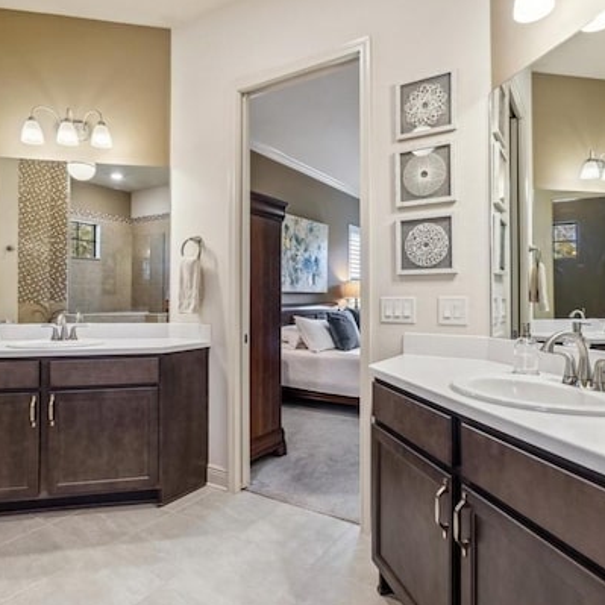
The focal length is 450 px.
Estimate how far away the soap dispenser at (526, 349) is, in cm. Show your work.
Opposite edges: (527, 324), (526, 374)
Physical span ≈ 17.3 cm
Span in the image = √((527 − 526)² + (374 − 324)²) = 50 px
Distance = focal length × physical span / span in the image = 450 × 17.3 / 50 = 155.7 cm
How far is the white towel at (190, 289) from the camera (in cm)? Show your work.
Opposite edges: (191, 258), (189, 313)
Physical span ≈ 32.9 cm
Span in the image = √((191 − 189)² + (313 − 258)²) = 55 px
Distance = focal length × physical span / span in the image = 450 × 32.9 / 55 = 269.2 cm
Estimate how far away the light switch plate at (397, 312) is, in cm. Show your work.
Opposite edges: (379, 310), (415, 310)
Physical span ≈ 16.5 cm
Span in the image = 415 − 379 = 36 px
Distance = focal length × physical span / span in the image = 450 × 16.5 / 36 = 206.2 cm
